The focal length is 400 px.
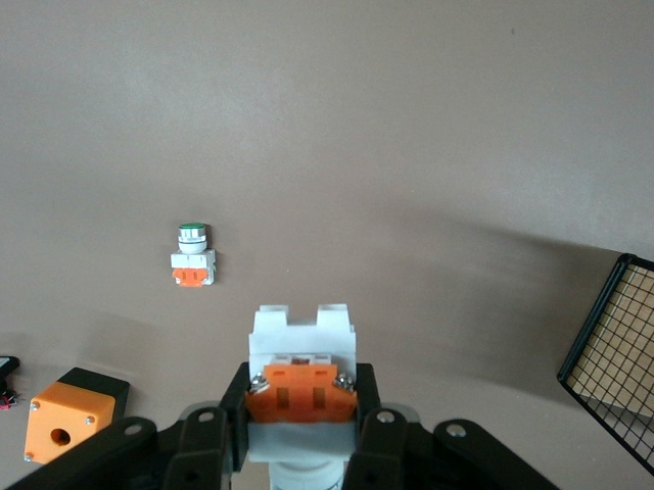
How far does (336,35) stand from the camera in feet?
1.227

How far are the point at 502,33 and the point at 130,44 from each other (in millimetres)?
356

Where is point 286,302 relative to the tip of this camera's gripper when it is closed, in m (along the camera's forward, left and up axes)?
(0.271, 0.037, 0.004)

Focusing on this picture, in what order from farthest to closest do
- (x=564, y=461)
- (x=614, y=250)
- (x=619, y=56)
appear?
(x=564, y=461) > (x=614, y=250) > (x=619, y=56)

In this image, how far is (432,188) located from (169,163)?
0.890 ft

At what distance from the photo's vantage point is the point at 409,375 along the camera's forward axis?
44.9cm

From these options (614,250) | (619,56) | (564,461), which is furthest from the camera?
(564,461)

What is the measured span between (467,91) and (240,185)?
0.243m

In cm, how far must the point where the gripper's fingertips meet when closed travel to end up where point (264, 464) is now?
38.6

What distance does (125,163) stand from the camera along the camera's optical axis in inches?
16.07

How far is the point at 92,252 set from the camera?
43.1 cm

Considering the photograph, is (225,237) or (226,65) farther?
(225,237)

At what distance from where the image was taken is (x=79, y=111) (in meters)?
0.398

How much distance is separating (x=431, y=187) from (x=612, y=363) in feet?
0.829

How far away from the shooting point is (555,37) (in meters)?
0.367

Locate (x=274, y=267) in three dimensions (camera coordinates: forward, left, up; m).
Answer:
(0.427, 0.060, -0.020)

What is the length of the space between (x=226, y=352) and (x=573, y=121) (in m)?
0.436

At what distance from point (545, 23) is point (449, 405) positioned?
1.332 ft

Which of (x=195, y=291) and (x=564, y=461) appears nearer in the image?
(x=195, y=291)

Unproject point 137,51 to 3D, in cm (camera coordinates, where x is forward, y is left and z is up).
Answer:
(38.4, 18.8, 19.3)

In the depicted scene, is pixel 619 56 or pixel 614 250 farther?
pixel 614 250

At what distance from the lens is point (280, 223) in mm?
416

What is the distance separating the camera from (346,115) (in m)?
0.390

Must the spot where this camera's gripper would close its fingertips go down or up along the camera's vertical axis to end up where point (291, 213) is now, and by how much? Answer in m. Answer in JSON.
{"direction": "up", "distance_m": 0.099}

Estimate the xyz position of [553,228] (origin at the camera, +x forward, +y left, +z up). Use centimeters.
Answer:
(40.6, -23.0, 2.2)

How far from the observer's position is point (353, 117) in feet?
1.280

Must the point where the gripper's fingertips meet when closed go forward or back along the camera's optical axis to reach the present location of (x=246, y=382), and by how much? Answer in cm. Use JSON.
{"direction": "back", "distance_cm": 2.2}
